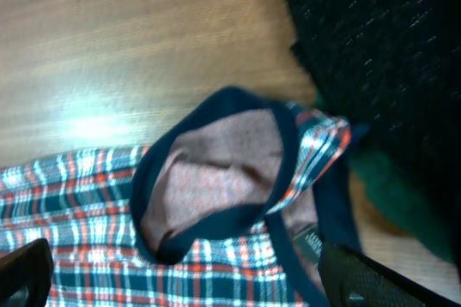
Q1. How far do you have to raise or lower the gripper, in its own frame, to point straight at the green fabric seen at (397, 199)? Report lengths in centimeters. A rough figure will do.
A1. down 5 cm

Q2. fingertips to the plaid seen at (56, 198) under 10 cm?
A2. nope

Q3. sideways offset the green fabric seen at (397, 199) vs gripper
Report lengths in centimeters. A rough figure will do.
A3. right 15 cm

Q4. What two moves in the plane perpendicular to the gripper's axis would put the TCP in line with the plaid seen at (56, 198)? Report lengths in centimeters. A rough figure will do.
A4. left 15 cm, down 10 cm

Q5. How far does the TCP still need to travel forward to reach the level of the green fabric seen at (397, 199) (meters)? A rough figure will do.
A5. 0.10 m

